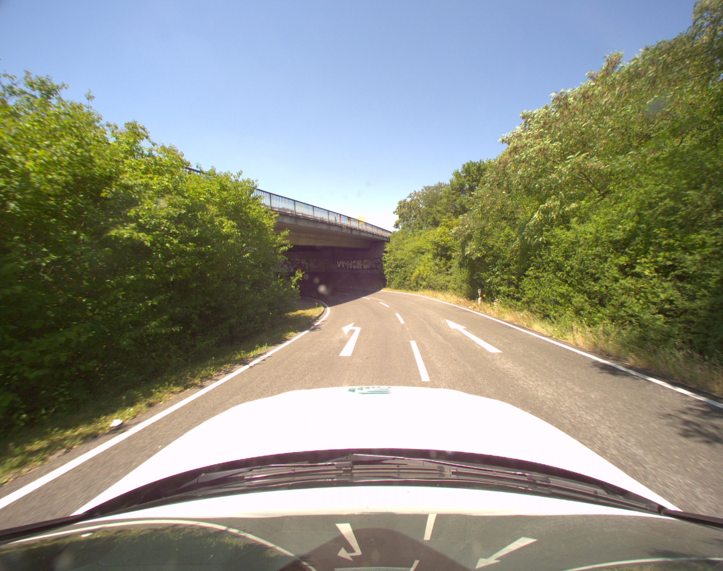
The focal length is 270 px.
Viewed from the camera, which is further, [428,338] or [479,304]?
[479,304]

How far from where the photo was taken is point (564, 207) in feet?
26.5

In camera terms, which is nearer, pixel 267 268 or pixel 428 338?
pixel 428 338

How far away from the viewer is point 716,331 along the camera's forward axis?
13.8ft

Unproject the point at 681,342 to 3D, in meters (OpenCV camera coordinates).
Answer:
(5.77, 1.06, 4.95)

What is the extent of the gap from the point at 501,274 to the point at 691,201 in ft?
24.4

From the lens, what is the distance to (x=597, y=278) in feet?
22.7

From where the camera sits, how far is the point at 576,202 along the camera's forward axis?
8.29m

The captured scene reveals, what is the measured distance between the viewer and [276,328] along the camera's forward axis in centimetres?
954

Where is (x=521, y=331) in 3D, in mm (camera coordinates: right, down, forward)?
(4530, 1386, 7904)

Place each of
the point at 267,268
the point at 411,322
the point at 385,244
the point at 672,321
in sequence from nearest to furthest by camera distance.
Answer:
the point at 672,321, the point at 267,268, the point at 411,322, the point at 385,244

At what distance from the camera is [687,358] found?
4.18 m

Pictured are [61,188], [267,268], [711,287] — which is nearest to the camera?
[61,188]

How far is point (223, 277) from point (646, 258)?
34.1 feet

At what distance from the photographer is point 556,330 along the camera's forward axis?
23.5ft

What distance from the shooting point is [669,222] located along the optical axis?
507 cm

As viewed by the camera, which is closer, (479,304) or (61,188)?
(61,188)

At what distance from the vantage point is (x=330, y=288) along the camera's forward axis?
3638 centimetres

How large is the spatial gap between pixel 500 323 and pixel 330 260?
38380 mm

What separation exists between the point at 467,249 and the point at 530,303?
462 cm

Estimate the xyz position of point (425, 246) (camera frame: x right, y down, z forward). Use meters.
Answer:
(6.37, -4.02, 29.26)

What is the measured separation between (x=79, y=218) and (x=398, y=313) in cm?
1102

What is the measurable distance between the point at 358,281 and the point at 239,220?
29523 mm
